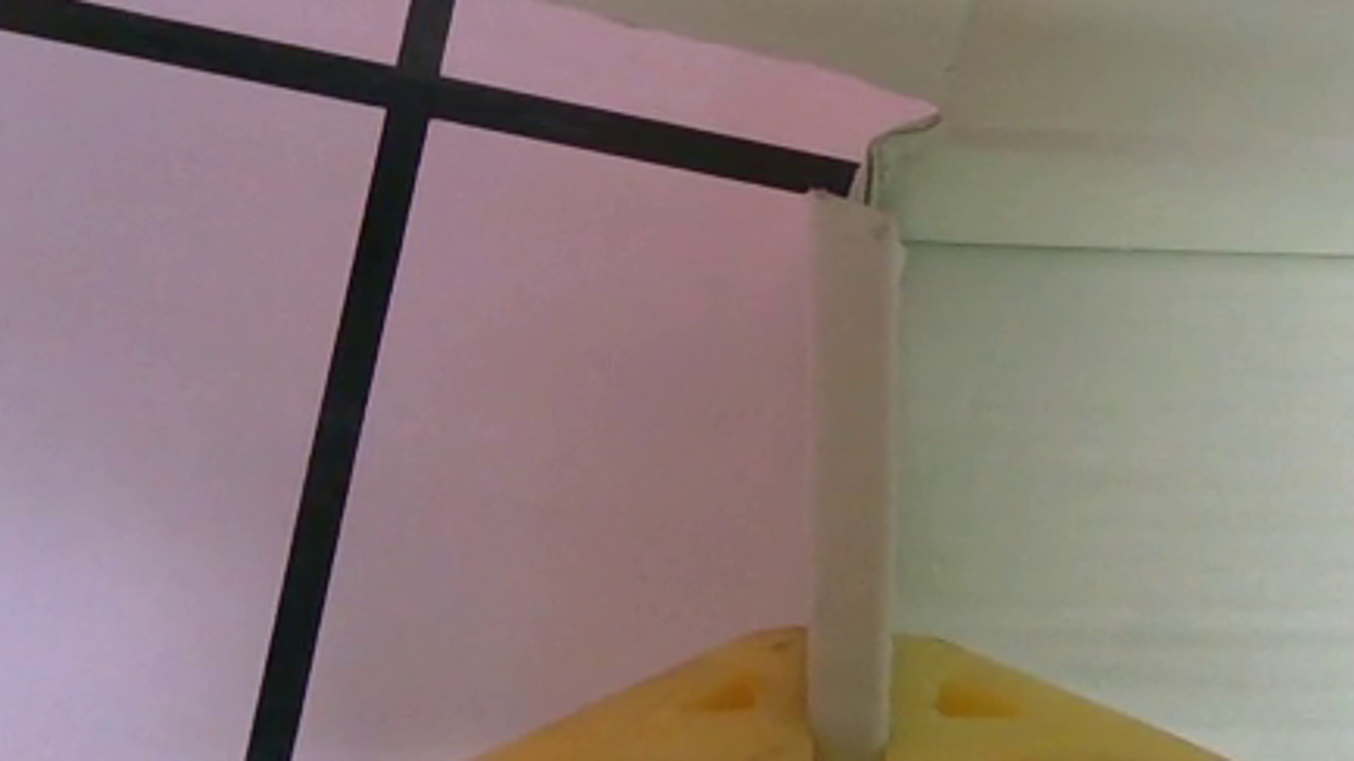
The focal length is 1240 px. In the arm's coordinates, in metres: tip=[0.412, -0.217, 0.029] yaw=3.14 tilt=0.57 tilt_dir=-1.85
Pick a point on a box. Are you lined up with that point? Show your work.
Box: pixel (1327, 494)
Spot straight below the gripper: (799, 637)
Offset right in the image: about 0.047 m
Offset up in the image: about 0.014 m
Image right, in the arm's axes = (cos(yaw), sin(yaw)) = (cos(3.14), sin(3.14)) = (-1.000, 0.002)
Image up, in the arm's axes = (-sin(yaw), cos(yaw)) = (-0.002, -1.000)
Move = offset right * image right + offset up * image up = 0.047 * (-1.000, 0.002) + 0.014 * (-0.002, -1.000) = (-0.047, -0.014) m
Target = tip + move = (0.412, -0.217) + (-0.047, -0.014) = (0.365, -0.231) m
Length of the move = sqrt((-0.047)^2 + (-0.014)^2) = 0.049 m
Lined up (within 0.02 m)? 0.049 >= 0.02, so no
